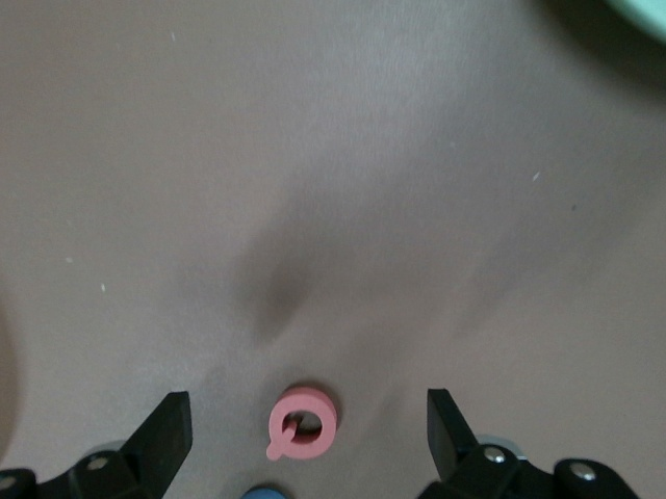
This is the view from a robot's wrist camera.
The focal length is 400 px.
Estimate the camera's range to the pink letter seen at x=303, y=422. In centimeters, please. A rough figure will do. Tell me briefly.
Looks like 20cm.
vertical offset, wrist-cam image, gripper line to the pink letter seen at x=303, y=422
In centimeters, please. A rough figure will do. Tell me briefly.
3cm down in the wrist view.
